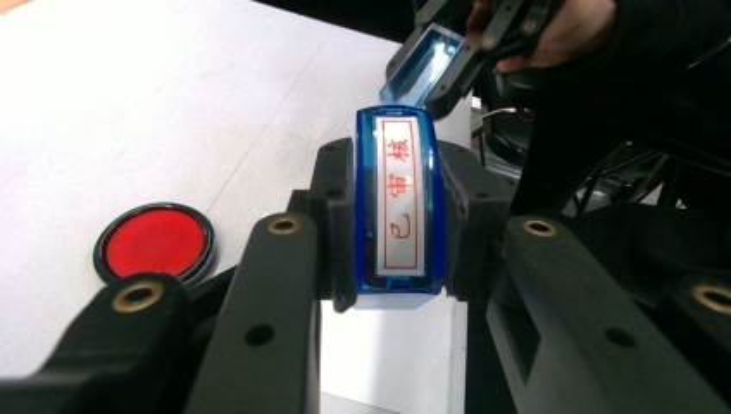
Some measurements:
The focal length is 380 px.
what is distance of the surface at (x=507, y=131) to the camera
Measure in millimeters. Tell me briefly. The camera is separated from the surface at (x=507, y=131) by 831 millimeters.
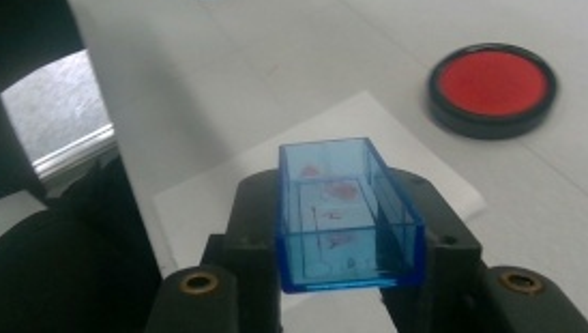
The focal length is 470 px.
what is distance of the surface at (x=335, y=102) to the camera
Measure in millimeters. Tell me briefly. The camera is separated from the surface at (x=335, y=102) by 297 millimeters.
